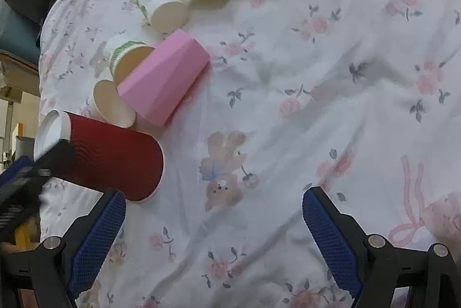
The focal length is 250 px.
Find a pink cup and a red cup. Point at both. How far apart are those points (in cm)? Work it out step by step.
Pink cup: at (154, 89), depth ≈ 24.5 cm
Red cup: at (122, 159), depth ≈ 23.1 cm
Offset in the image plane ≈ 7.5 cm
Depth offset = 24.5 - 23.1 = 1.4 cm
Straight-line distance = √(offset in the image plane² + depth offset²) = √(7.5² + 1.4²) = 7.6 cm
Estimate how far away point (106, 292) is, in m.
0.250
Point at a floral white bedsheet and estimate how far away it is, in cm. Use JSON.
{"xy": [367, 71], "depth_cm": 18.5}
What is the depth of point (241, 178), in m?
0.220
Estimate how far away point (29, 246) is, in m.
1.114
